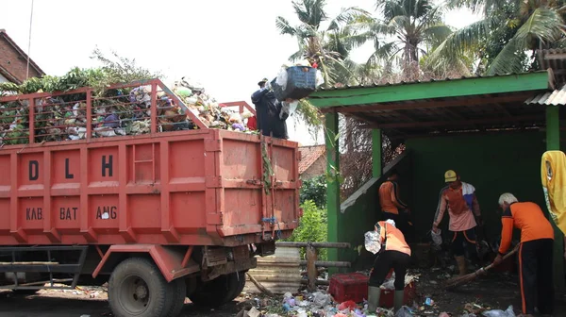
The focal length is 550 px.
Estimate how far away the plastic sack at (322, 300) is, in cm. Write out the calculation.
Opposite edges: (311, 299), (331, 299)
Actual size ≈ 26.4 cm
Apparent size = 331 − 311 = 20 px
Depth = focal length × actual size / apparent size = 550 × 26.4 / 20 = 726.0 cm
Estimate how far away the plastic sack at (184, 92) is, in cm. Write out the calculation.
Opposite edges: (175, 91), (192, 92)
Actual size ≈ 20.2 cm
Apparent size = √((192 − 175)² + (92 − 91)²) = 17 px
Depth = focal length × actual size / apparent size = 550 × 20.2 / 17 = 653.5 cm
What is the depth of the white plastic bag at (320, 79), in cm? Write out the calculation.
Opposite edges: (318, 69), (319, 86)
Actual size ≈ 21.8 cm
Apparent size = √((319 − 318)² + (86 − 69)²) = 17 px
Depth = focal length × actual size / apparent size = 550 × 21.8 / 17 = 705.3 cm
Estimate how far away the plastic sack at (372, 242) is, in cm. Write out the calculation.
Opposite edges: (373, 231), (373, 254)
Actual size ≈ 26.3 cm
Apparent size = 254 − 231 = 23 px
Depth = focal length × actual size / apparent size = 550 × 26.3 / 23 = 628.9 cm
